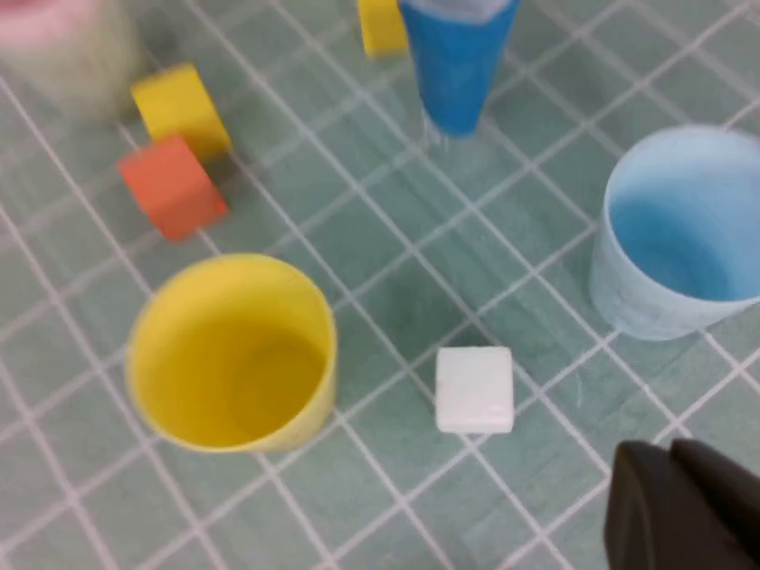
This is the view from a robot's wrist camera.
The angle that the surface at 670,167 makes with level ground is 77°.
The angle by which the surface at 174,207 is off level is 89°.
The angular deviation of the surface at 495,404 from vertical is 85°.
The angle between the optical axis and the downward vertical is 23°.
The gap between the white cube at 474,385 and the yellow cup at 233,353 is 4 centimetres.
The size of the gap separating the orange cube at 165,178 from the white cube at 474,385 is 14 centimetres.
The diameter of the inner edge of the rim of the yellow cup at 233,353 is 7 centimetres.
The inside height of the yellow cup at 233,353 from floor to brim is 8 centimetres.
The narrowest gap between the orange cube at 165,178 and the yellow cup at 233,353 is 7 centimetres.
